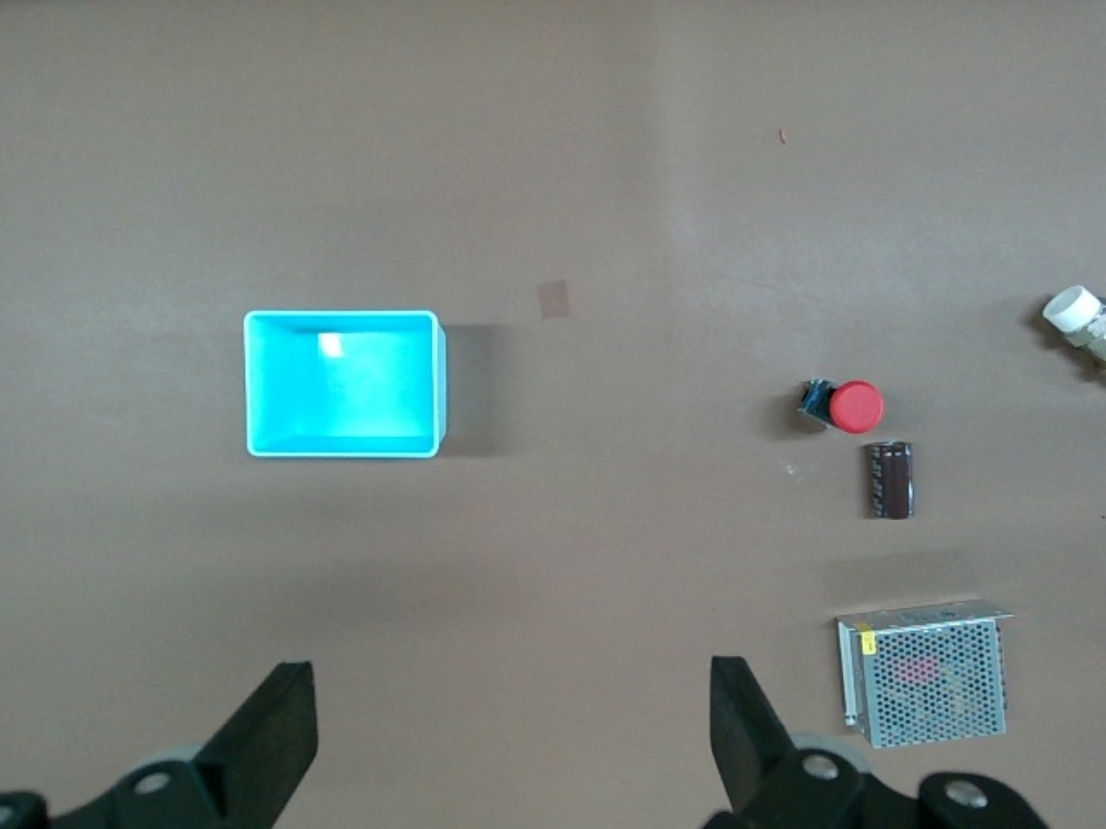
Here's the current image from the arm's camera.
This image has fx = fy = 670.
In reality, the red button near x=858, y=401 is 3.9 centimetres wide.
